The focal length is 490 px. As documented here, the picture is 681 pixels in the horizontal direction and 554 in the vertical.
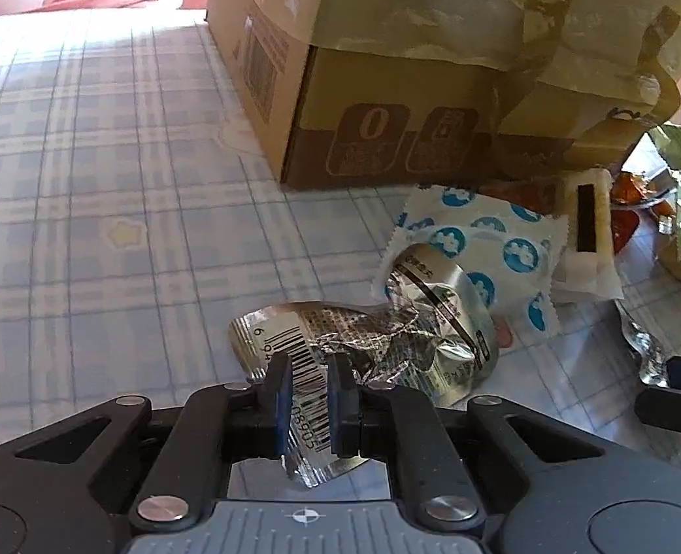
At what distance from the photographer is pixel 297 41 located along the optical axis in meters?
0.171

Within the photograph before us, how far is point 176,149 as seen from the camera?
22.4 centimetres

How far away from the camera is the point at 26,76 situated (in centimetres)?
23.2

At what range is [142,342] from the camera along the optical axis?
6.24 inches

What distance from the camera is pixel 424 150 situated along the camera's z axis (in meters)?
0.230

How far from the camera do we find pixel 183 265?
0.183 metres

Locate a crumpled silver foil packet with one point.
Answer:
(382, 337)

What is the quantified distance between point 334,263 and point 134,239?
0.271 feet

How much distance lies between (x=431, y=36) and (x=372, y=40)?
2.5 centimetres

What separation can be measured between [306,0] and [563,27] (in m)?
0.124

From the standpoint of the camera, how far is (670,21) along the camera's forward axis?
210mm

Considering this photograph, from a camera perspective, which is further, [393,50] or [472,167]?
[472,167]

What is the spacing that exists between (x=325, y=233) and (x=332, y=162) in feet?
0.106

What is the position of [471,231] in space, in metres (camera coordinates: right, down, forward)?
(0.053, -0.018, 0.192)

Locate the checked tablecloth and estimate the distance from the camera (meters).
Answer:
(22, 198), 0.178 meters

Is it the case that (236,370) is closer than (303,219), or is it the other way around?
(236,370)

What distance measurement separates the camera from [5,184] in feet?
0.589

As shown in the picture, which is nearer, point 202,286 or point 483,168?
point 202,286

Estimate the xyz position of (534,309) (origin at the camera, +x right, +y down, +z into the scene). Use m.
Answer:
(0.081, 0.014, 0.193)
